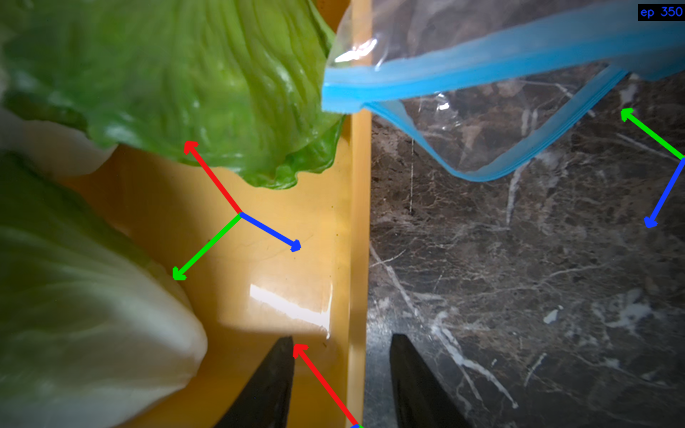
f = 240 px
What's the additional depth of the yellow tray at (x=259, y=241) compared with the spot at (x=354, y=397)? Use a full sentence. From the camera, the yellow tray at (x=259, y=241) is more distant than the spot at (x=354, y=397) by 0.074 meters.
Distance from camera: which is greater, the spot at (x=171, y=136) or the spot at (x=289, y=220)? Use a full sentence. Of the spot at (x=171, y=136) and the spot at (x=289, y=220), the more remote from the camera is the spot at (x=289, y=220).
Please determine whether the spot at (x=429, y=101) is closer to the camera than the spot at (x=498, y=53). no
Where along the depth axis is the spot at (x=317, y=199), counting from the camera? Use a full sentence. The distance from the camera to the spot at (x=317, y=199) is 0.174 meters.
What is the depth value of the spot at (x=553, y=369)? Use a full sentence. The distance from the camera to the spot at (x=553, y=369) is 0.167 meters.
